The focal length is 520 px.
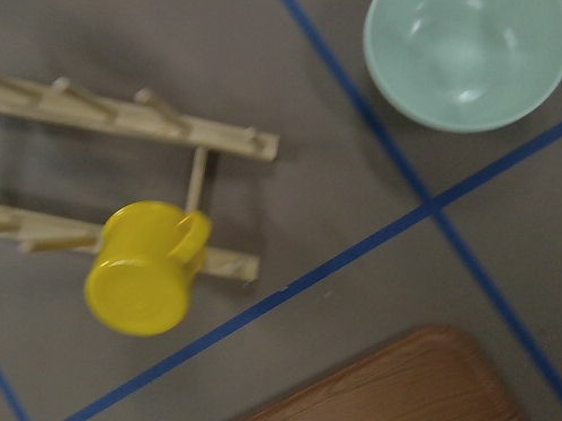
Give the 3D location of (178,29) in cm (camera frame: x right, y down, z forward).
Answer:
(-8.9, -15.7, 45.2)

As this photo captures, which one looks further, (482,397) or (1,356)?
(1,356)

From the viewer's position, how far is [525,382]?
401 millimetres

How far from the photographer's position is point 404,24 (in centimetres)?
39.2

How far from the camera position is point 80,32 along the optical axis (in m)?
0.46

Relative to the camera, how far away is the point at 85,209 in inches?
17.96

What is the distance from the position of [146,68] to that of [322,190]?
18.8cm

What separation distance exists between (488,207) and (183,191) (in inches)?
9.72

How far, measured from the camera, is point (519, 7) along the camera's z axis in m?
0.38

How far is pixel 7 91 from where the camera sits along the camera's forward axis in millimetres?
389

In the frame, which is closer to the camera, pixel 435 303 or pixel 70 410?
pixel 435 303

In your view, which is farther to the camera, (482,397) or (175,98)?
(175,98)

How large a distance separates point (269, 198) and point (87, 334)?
20.0 cm

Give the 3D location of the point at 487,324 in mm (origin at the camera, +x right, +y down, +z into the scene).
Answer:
(158, 88, 407)

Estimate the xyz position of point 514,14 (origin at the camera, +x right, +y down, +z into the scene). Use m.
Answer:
(0.169, -0.143, 0.386)

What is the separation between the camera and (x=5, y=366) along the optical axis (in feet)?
1.51

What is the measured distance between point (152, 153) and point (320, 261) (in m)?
0.17

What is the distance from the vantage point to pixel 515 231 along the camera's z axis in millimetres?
408

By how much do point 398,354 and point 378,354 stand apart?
1.4 cm

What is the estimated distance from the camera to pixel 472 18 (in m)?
0.40

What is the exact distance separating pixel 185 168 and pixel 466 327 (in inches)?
10.26
